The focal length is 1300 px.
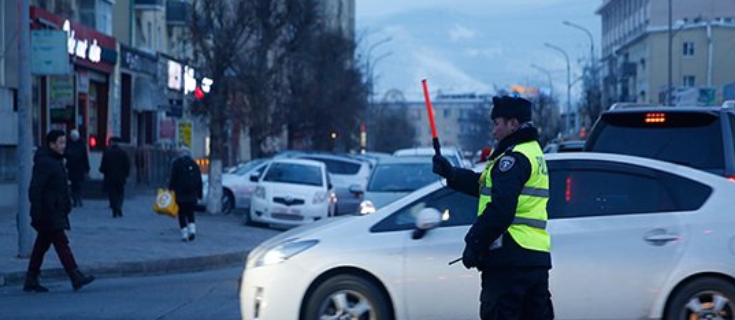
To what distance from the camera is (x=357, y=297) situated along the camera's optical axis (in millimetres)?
9355

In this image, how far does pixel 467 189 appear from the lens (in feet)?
25.0

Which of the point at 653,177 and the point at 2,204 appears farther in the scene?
the point at 2,204

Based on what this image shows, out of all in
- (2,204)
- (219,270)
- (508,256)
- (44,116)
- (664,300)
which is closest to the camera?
(508,256)

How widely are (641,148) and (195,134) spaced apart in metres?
46.1

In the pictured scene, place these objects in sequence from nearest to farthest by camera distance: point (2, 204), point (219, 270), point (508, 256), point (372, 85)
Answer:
point (508, 256)
point (219, 270)
point (2, 204)
point (372, 85)

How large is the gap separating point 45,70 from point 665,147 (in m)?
11.3

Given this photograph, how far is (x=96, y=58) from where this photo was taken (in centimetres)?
3992

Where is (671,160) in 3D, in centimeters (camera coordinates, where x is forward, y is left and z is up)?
(1310, -304, -1)

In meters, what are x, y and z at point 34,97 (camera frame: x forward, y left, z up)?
(35.80, 9.21, 1.73)

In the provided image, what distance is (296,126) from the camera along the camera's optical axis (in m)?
53.2

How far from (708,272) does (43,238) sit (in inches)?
308

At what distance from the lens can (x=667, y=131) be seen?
13.3 meters

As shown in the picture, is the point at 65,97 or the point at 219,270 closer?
the point at 219,270

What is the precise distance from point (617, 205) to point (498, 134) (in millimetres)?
2478

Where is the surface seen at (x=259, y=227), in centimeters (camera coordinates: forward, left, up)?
(2762, 230, -144)

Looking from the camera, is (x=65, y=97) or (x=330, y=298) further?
(x=65, y=97)

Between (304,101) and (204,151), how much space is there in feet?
39.1

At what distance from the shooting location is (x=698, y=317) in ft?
30.1

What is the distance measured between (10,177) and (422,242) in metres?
24.0

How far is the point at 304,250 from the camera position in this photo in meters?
9.44

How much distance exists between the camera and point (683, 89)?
65.2 m

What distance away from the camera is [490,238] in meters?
6.94
